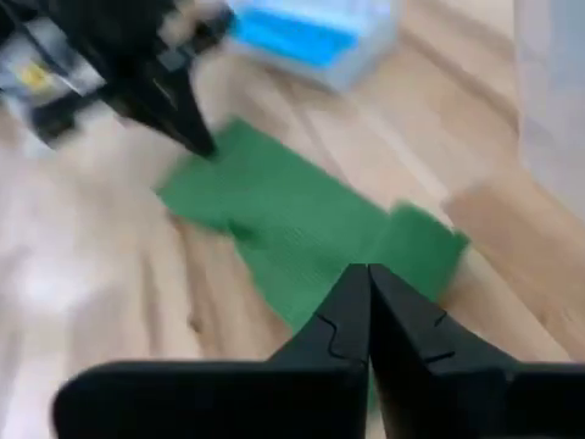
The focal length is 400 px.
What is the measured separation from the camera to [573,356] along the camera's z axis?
166 millimetres

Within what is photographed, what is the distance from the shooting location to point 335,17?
344 millimetres

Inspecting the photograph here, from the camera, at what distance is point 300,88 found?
361 millimetres

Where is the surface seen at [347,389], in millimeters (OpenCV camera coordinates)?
(5, 15, 35)

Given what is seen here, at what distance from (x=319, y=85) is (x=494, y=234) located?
0.21 m

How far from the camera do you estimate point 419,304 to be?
0.250ft

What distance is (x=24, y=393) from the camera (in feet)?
0.92

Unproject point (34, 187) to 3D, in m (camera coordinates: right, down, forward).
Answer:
(-0.267, -0.034, 0.438)

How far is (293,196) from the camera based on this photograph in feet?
0.94

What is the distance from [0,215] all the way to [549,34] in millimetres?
528

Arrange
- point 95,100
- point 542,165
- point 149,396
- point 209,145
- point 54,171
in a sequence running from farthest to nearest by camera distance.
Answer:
point 54,171, point 209,145, point 95,100, point 542,165, point 149,396

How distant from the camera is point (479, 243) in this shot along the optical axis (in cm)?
21.3

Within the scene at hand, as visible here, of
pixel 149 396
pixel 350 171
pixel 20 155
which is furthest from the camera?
pixel 20 155

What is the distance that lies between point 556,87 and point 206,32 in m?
0.28

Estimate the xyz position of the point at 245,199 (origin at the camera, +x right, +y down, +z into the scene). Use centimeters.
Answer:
(-3.4, -1.5, 30.6)

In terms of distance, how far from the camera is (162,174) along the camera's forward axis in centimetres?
36.5

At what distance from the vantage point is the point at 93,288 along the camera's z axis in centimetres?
31.5

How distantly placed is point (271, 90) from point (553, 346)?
1.003 ft

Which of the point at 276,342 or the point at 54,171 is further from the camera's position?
the point at 54,171

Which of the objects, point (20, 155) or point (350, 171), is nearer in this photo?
point (350, 171)

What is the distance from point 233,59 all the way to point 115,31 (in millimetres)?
162

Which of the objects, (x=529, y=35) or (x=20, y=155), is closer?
(x=529, y=35)

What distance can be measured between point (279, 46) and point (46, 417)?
0.33 meters
